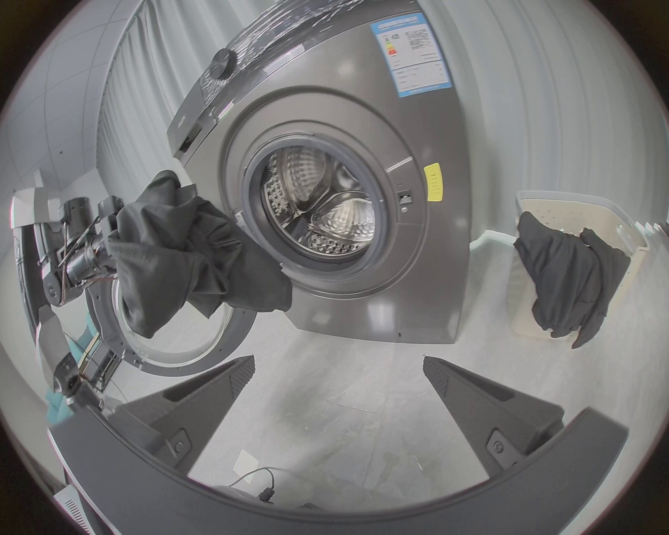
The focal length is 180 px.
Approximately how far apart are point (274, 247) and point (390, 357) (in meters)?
0.481

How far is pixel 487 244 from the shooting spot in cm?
70.8

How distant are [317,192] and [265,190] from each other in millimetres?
246

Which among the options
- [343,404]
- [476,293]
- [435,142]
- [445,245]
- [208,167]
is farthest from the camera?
[476,293]

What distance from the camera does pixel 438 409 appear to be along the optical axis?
0.351 m

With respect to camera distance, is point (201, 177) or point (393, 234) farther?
point (201, 177)

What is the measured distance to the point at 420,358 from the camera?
1.588 ft

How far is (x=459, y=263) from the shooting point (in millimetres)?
290

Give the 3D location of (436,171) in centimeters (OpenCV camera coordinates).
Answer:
(14.1, -13.2, 21.3)

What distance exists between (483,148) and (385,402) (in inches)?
37.69

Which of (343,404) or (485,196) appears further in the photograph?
(485,196)

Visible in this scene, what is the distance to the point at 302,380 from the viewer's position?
1.863 ft

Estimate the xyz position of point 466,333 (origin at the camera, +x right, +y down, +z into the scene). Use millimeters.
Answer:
(418, 210, 474)

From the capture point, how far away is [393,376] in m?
0.474

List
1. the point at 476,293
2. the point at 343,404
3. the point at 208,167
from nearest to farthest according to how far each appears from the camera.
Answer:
the point at 208,167, the point at 343,404, the point at 476,293

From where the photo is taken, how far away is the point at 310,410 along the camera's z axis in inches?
18.53

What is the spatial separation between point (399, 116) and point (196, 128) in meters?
0.404

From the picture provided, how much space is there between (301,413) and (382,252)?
21.52 inches

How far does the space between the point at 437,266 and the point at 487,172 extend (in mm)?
634

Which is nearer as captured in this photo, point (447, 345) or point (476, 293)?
point (447, 345)

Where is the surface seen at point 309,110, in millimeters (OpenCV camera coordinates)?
(-37, -233, 216)

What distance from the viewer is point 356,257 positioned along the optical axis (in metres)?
0.446

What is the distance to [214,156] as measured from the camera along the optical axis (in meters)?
0.312
